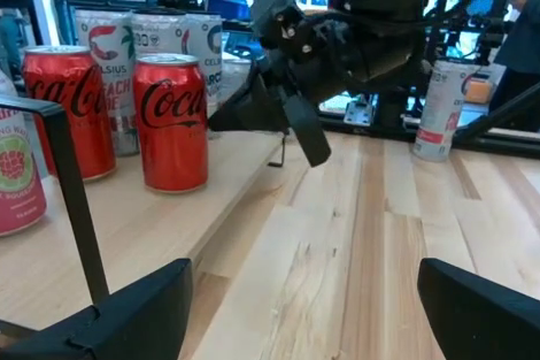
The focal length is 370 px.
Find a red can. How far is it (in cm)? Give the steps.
Position in the image: (63, 78)
Opposite edges: (56, 46), (82, 178)
Apparent size = sqrt((82 - 56)**2 + (178 - 46)**2) = 135 px
True size ~ 12.3 cm
Depth = focal length * true size / apparent size = 370 * 12.3 / 135 = 33.7 cm
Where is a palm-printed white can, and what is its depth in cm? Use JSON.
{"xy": [103, 24], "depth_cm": 36.7}
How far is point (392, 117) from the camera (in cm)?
69.3
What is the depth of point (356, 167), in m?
0.58
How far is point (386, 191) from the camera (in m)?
0.51
